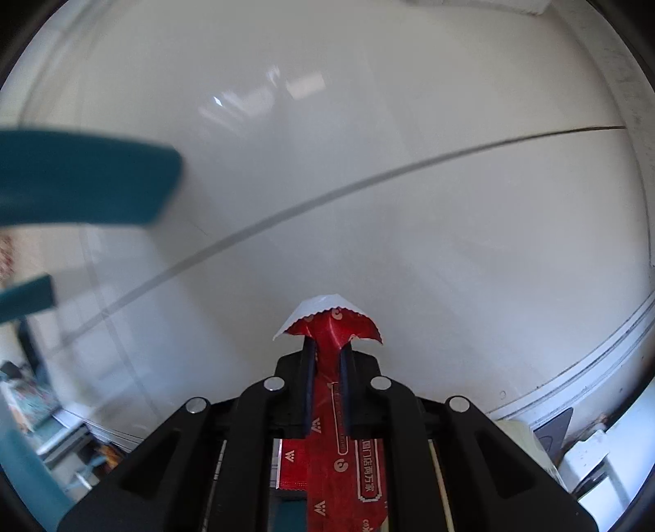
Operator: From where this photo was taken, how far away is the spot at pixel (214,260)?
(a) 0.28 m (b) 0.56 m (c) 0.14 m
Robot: (c)
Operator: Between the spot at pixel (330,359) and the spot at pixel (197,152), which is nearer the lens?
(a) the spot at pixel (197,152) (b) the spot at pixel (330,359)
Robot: (b)
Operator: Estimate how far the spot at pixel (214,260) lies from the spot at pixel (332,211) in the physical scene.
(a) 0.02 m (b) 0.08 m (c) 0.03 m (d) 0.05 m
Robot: (b)
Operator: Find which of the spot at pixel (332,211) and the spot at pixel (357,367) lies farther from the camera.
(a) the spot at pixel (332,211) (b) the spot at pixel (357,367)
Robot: (a)
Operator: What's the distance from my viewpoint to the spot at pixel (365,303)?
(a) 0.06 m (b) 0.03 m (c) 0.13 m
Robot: (c)
